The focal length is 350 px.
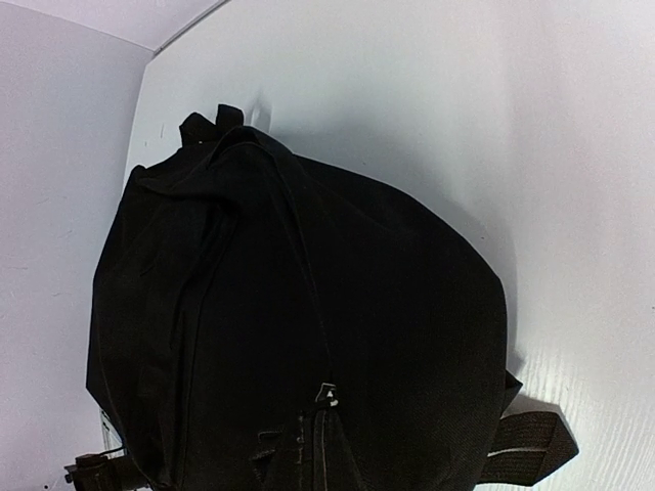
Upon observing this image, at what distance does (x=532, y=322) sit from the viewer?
0.617 feet

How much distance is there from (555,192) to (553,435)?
151mm

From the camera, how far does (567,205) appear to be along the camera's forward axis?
0.179m

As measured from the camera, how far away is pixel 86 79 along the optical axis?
537 mm

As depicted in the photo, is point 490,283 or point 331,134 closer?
point 490,283

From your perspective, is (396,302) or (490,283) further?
(490,283)

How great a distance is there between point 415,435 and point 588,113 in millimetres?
214

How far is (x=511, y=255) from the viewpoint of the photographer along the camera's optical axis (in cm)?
20.0

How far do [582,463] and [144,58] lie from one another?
3.001 ft

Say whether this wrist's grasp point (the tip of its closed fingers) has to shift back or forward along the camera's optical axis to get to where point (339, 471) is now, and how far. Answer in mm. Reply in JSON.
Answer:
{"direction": "back", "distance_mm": 30}

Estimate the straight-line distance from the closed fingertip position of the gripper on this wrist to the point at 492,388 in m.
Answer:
0.113

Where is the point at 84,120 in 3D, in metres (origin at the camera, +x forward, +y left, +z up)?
(0.546, 0.455, 0.243)

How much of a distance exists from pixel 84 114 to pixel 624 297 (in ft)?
2.623

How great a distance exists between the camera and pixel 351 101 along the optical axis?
11.14 inches

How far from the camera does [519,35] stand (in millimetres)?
195

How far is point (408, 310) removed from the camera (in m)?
0.159

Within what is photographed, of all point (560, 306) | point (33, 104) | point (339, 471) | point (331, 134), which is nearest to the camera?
point (339, 471)

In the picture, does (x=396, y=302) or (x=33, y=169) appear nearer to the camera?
(x=396, y=302)

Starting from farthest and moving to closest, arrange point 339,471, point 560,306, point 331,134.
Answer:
point 331,134
point 560,306
point 339,471

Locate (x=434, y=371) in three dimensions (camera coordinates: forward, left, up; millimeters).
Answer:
(151, -53, -58)

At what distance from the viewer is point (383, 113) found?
10.38 inches

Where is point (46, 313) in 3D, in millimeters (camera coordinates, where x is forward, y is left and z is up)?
(503, 500, -123)

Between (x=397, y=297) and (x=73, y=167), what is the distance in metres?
0.650

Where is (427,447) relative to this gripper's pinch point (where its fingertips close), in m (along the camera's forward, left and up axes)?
(0.043, -0.046, -0.039)

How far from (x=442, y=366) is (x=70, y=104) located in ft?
2.380

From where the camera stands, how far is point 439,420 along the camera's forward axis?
143 millimetres

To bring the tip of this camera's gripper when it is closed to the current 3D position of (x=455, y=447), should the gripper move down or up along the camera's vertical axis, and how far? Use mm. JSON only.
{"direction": "down", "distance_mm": 46}
